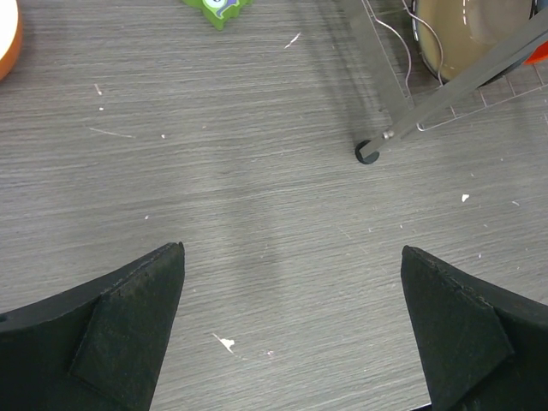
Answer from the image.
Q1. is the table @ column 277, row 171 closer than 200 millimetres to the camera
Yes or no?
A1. no

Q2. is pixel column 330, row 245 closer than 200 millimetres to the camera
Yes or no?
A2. no

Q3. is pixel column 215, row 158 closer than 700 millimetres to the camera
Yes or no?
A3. yes

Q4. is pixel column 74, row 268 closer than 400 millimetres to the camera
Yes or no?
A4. yes

